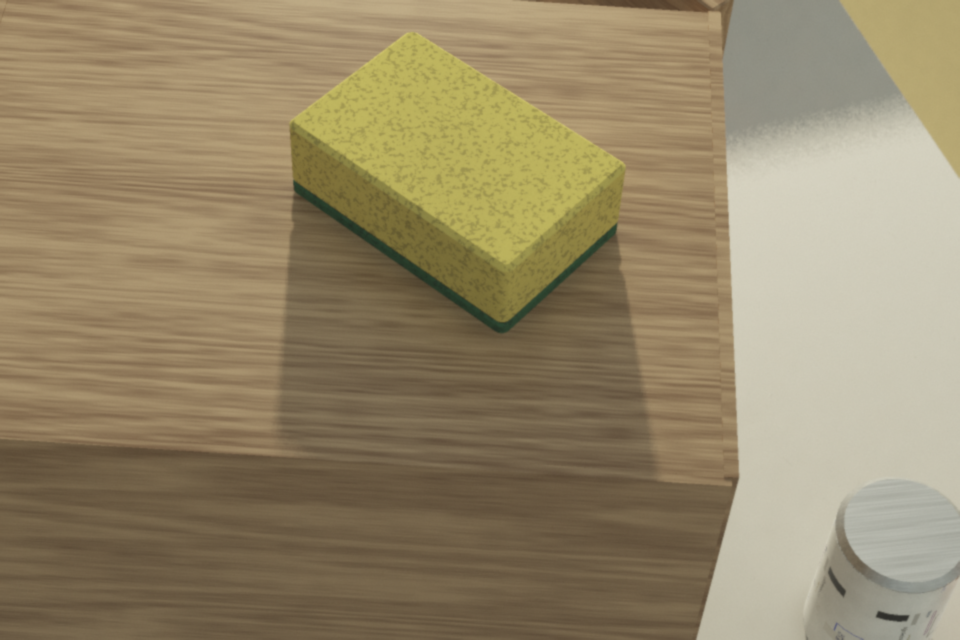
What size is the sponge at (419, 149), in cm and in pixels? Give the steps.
True size ≈ 11.9 cm
Edges: (332, 89), (582, 263)
Size in pixels = √((582 - 332)² + (263 - 89)²) = 305 px
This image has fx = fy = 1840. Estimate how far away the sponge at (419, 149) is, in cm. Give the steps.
Depth = focal length · true size / size in pixels = 1840 · 11.9 / 305 = 71.8 cm
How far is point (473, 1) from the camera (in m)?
0.810
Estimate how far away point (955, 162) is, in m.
2.380
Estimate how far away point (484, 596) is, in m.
0.728
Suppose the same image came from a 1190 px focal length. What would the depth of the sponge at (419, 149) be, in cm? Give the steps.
Depth = focal length · true size / size in pixels = 1190 · 11.9 / 305 = 46.4 cm
